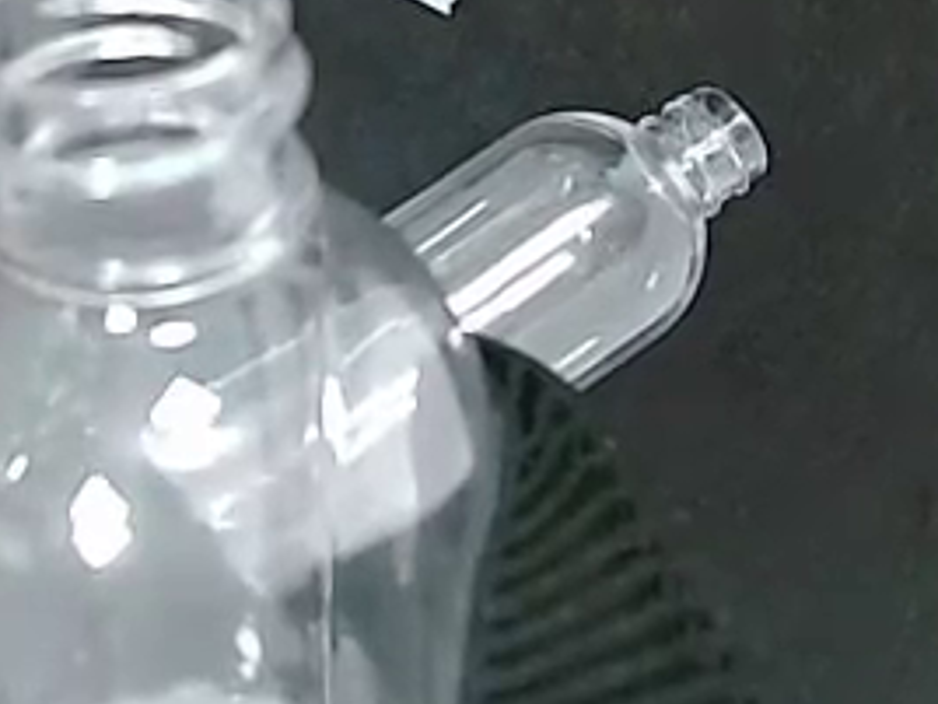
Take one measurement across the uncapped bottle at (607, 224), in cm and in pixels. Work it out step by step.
Actual size: about 4.2 cm
Edge pixels: (535, 120), (674, 322)
Apparent size = sqrt((674 - 535)^2 + (322 - 120)^2) = 245 px
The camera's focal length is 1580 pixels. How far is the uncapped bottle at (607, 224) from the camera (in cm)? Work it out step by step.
Depth = focal length * actual size / apparent size = 1580 * 4.2 / 245 = 27.1 cm
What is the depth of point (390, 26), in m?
0.268
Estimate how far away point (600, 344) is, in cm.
26.5
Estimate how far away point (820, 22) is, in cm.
29.0
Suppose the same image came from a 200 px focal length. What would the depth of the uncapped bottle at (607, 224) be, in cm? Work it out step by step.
Depth = focal length * actual size / apparent size = 200 * 4.2 / 245 = 3.4 cm
